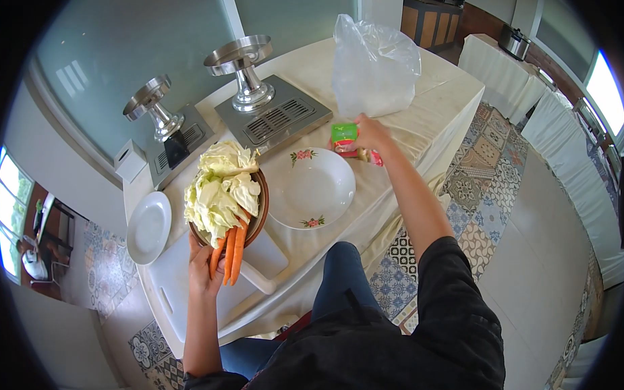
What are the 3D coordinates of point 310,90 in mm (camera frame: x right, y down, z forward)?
(-5, -366, 666)

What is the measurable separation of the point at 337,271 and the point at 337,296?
0.350 ft

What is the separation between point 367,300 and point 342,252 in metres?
0.222

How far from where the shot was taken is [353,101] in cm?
48.2

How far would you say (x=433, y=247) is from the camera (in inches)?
11.10

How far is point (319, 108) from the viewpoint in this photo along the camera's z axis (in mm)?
553

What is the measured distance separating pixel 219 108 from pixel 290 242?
52.8cm

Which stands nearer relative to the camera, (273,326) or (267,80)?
(267,80)

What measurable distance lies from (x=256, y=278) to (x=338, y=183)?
0.854ft

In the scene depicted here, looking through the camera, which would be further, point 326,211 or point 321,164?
point 321,164

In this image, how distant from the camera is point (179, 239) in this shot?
0.455 metres

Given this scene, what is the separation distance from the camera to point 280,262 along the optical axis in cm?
40.8

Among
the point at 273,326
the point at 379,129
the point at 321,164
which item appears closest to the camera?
the point at 379,129

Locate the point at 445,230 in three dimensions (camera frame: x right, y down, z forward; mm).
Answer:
(222, 57, 291)

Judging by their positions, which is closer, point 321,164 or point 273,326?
point 321,164

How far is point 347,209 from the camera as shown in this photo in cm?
43.5

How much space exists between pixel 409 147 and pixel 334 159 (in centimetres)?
21.2

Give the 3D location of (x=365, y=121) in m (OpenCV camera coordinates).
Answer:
(0.123, -0.169, 0.447)

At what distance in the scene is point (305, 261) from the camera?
410mm

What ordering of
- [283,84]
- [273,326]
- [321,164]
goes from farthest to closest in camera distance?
[273,326] > [283,84] > [321,164]

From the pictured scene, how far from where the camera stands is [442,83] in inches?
25.71

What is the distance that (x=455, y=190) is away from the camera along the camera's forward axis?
119.3cm

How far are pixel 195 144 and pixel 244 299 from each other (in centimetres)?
47.0
